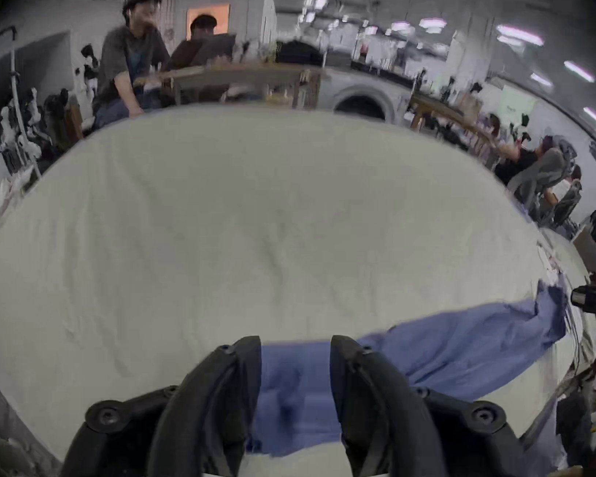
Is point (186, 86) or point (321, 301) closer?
point (321, 301)

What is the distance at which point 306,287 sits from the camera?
22.4cm

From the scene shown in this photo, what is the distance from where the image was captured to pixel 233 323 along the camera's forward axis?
0.188m

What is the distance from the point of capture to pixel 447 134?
3026mm

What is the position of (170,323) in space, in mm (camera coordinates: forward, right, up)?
(176, -131, -86)

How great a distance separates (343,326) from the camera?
0.199m

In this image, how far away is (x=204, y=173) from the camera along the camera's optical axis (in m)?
0.344

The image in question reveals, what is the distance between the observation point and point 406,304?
222 millimetres

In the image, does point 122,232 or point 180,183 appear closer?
point 122,232

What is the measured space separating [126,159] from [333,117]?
0.756 metres

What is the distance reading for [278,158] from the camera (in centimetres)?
41.4

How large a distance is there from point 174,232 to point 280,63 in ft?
3.828

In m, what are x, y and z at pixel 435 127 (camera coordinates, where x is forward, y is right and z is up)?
(3.556, 3.045, 2.484)

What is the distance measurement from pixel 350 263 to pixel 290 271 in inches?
3.05

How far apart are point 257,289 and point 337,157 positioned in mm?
374

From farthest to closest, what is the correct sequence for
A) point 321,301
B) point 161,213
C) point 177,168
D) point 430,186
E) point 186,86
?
1. point 186,86
2. point 430,186
3. point 177,168
4. point 161,213
5. point 321,301

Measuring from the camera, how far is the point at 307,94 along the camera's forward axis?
1.074m

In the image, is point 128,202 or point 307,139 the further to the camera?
point 307,139

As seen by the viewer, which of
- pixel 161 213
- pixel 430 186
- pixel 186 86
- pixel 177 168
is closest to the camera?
pixel 161 213

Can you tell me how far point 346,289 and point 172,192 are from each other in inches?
11.87

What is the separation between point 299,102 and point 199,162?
3.552ft

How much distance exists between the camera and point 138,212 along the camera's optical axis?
25.7cm

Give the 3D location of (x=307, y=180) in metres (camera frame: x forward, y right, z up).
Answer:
(0.366, 0.017, 0.104)
